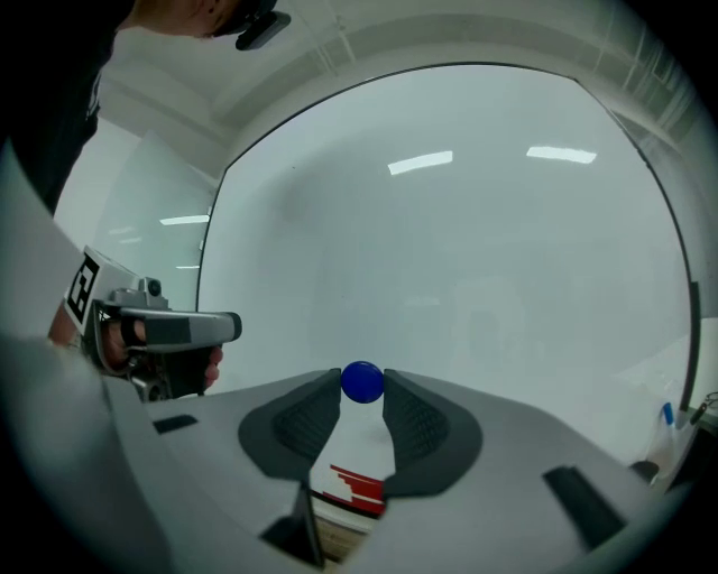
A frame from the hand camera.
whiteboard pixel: column 471, row 281
